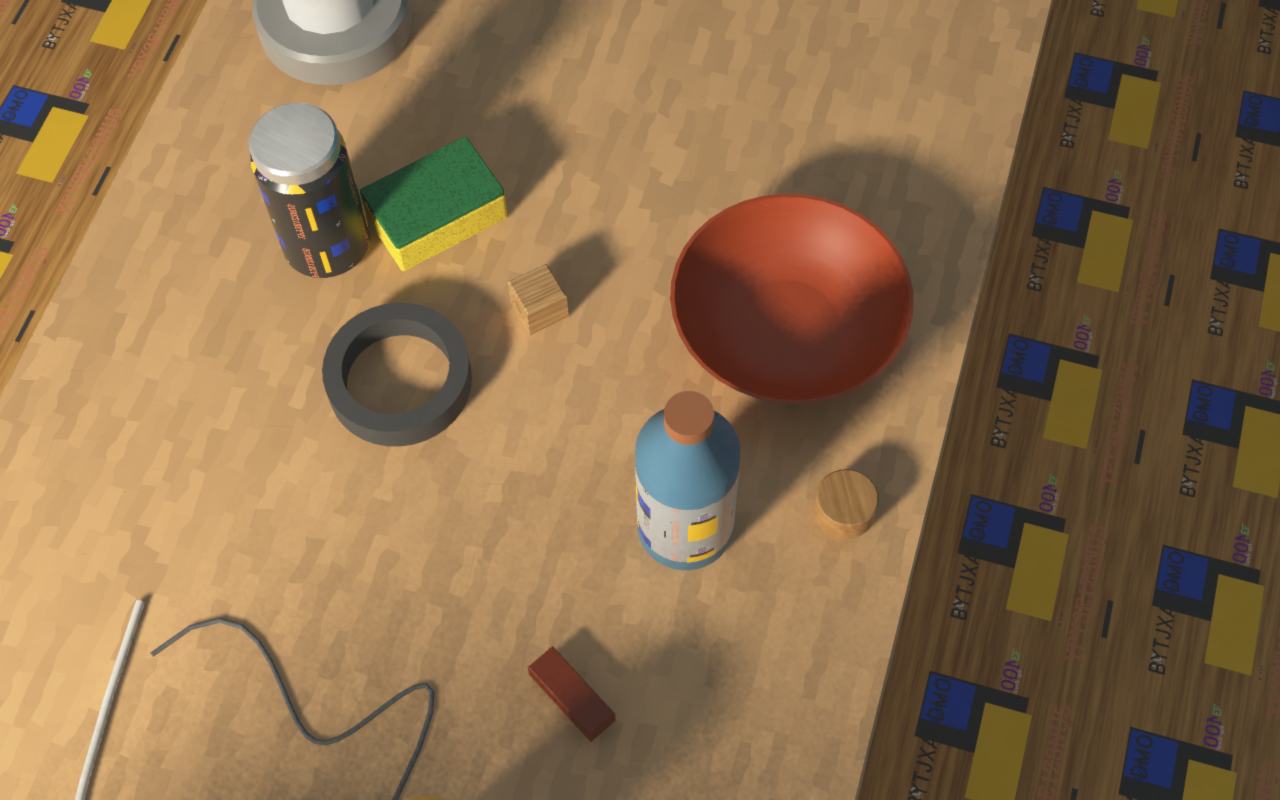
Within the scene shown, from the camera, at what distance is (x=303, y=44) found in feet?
4.40

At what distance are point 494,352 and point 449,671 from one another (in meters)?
0.24

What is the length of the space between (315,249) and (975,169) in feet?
1.64

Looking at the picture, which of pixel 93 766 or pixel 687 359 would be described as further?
pixel 687 359

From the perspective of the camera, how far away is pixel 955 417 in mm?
1907

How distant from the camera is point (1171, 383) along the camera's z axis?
192.3cm

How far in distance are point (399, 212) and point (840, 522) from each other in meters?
0.39

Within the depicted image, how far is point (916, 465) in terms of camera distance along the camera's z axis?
1212 mm

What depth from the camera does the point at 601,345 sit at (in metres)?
1.26

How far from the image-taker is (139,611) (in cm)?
116.5

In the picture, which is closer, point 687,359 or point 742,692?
point 742,692

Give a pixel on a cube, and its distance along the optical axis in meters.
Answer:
(538,299), 1.240 meters

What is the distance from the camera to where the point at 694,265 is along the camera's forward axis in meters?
1.25

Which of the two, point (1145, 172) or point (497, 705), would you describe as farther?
point (1145, 172)

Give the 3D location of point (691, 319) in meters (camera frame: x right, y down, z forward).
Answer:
(0.037, -0.057, 1.237)

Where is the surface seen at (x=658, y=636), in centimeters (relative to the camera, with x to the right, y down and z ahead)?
(1.2, 15.7, 115.8)

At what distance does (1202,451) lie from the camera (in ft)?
6.18

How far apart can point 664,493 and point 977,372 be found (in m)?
0.94
